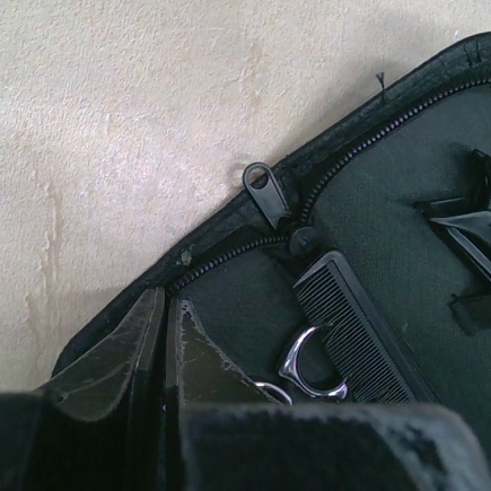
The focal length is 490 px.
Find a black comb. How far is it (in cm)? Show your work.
Location: (364, 349)
Opposite edges: (330, 359), (386, 323)
Span in pixels = √((386 - 330)² + (359 - 323)²) = 67 px
True span ≈ 2.2 cm
Depth = focal length · true span / span in pixels = 490 · 2.2 / 67 = 16.1 cm
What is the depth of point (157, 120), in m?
0.15
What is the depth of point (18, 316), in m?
0.14
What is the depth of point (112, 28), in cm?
14.4
